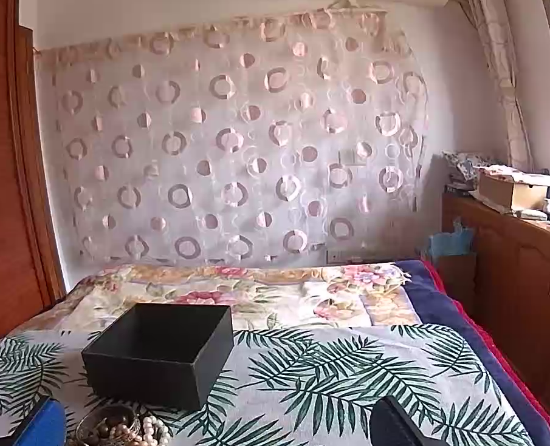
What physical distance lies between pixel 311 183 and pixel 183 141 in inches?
30.89

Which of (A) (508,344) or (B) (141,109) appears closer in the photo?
(A) (508,344)

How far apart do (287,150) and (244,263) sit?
73.0 centimetres

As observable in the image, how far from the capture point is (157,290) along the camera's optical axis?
4.510ft

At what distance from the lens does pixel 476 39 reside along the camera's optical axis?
1992mm

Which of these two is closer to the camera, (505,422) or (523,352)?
(505,422)

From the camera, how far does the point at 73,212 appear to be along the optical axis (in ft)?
7.185

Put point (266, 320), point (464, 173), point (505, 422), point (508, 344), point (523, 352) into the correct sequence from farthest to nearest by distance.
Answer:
point (464, 173)
point (508, 344)
point (523, 352)
point (266, 320)
point (505, 422)

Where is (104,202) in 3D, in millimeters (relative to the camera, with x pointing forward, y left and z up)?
(2187, 1059, 160)

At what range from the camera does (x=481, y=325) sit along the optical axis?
1.673m

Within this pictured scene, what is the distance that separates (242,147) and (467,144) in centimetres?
140.9

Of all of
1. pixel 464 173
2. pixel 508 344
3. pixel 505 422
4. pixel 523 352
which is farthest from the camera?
pixel 464 173

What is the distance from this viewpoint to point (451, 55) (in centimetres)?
202.5

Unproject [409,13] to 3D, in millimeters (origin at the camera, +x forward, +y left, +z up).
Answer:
(1982, -878, 1348)

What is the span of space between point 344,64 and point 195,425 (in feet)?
7.013

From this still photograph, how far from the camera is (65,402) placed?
1.056ft

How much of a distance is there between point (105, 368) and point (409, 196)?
2.119 m

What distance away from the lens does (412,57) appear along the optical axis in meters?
2.033

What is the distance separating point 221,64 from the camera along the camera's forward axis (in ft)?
6.738

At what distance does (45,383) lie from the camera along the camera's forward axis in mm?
353

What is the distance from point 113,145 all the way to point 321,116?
4.087 ft

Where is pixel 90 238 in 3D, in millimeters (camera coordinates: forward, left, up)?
(2227, 1186, -71)

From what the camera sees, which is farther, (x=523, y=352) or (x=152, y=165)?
(x=152, y=165)
